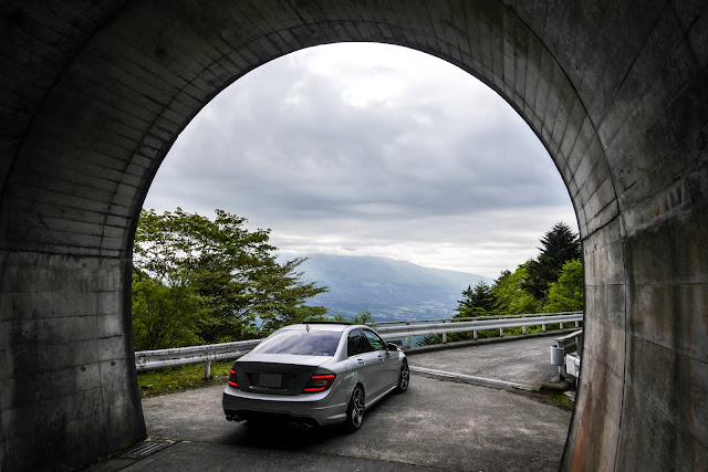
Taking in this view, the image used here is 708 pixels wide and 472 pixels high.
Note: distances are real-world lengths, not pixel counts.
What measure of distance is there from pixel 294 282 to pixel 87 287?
16.6 meters

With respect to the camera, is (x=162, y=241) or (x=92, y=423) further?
(x=162, y=241)

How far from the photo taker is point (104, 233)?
588 cm

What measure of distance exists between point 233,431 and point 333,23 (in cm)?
573

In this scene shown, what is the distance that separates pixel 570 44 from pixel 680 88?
1051 millimetres

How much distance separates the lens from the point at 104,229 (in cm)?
586

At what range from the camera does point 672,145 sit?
7.34 feet

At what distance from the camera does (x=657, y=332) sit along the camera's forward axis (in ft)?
8.38

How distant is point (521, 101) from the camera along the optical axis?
187 inches

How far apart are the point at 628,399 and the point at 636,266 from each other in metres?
0.91

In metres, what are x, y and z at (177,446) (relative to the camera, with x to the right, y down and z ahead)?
(-2.33, 2.78, 5.66)

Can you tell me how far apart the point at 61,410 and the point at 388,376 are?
5.17 meters

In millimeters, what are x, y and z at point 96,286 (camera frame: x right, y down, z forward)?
(-3474, 687, 5781)

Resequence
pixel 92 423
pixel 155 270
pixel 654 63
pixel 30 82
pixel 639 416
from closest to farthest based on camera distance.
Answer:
pixel 654 63, pixel 639 416, pixel 30 82, pixel 92 423, pixel 155 270

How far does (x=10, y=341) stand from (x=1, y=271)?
30.2 inches

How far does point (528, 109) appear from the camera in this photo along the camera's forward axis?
4777 mm

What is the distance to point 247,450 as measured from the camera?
218 inches

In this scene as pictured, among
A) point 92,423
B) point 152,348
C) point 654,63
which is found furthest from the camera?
point 152,348

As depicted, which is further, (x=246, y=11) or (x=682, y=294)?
(x=246, y=11)

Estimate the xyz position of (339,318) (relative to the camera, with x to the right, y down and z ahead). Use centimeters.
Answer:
(-79, 439, 2264)

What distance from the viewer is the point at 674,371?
2.31 metres

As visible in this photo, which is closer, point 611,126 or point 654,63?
point 654,63

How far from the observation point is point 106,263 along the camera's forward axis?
5965 mm
